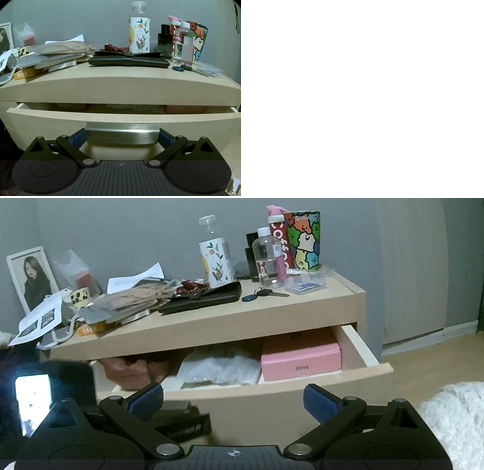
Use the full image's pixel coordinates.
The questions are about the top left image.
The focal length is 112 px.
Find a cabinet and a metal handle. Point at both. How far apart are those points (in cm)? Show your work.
Cabinet: pixel (120, 89), depth ≈ 16.9 cm
Metal handle: pixel (121, 133), depth ≈ 12.1 cm
Gap in the image plane ≈ 5.5 cm
Depth gap = 16.9 - 12.1 = 4.8 cm
Total distance = √(gap in the image plane² + depth gap²) = √(5.5² + 4.8²) = 7.3 cm
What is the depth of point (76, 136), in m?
0.105
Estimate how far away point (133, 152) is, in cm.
14.7
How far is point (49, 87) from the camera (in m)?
0.173
